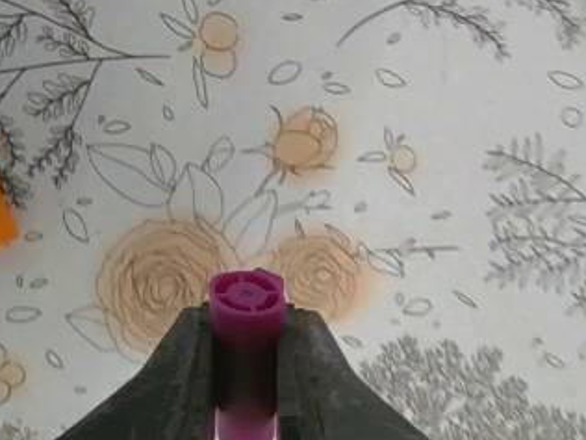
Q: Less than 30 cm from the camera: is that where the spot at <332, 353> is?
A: Yes
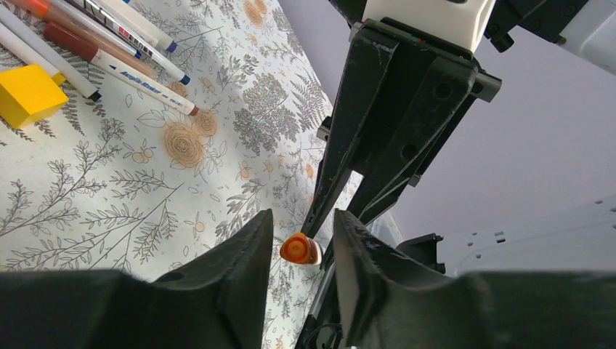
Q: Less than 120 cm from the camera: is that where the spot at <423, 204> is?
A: Yes
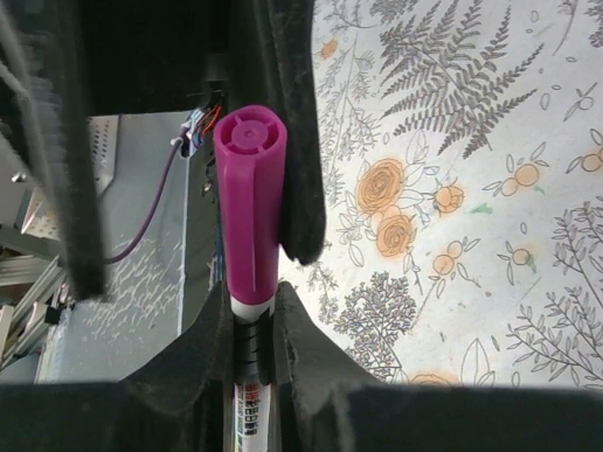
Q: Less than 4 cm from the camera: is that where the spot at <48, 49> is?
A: No
